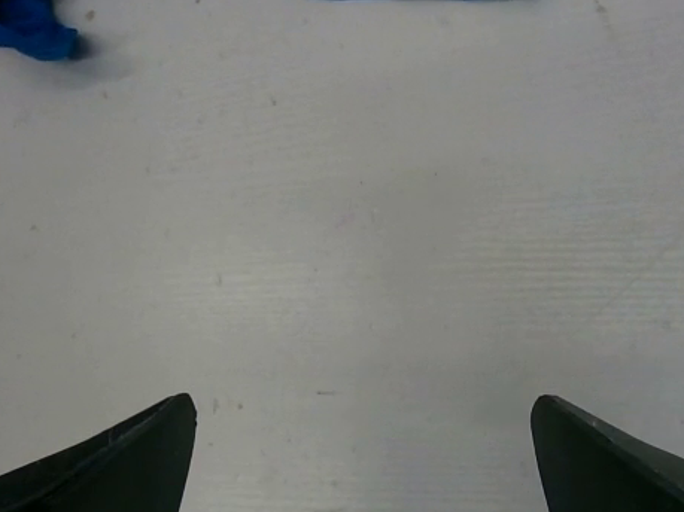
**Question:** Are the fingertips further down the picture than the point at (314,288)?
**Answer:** yes

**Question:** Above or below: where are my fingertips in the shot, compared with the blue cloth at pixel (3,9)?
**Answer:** below

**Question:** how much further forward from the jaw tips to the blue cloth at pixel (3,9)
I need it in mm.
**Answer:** 261 mm

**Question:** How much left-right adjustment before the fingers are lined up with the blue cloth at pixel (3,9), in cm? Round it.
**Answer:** 20 cm left

